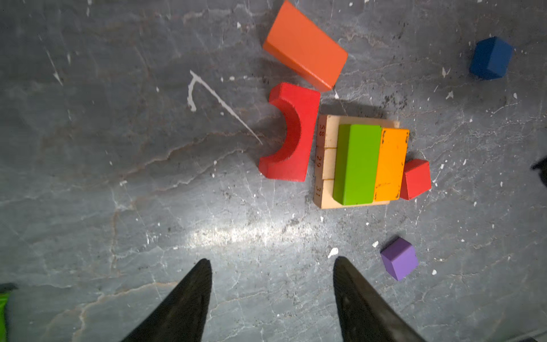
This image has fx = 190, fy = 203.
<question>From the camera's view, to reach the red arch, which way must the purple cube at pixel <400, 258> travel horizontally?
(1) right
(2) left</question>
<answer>(2)</answer>
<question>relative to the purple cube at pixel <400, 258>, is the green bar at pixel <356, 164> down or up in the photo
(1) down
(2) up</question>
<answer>(2)</answer>
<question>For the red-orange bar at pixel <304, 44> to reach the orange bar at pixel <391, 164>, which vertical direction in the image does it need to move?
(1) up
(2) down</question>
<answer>(2)</answer>
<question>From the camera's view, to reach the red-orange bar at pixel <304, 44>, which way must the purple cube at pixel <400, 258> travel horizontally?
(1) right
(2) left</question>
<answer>(2)</answer>
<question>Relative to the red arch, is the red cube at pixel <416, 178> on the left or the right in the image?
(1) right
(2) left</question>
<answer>(1)</answer>
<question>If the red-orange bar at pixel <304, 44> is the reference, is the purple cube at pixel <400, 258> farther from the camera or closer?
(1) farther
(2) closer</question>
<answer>(1)</answer>
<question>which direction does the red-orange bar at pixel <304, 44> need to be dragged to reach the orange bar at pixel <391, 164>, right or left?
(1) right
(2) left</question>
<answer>(1)</answer>
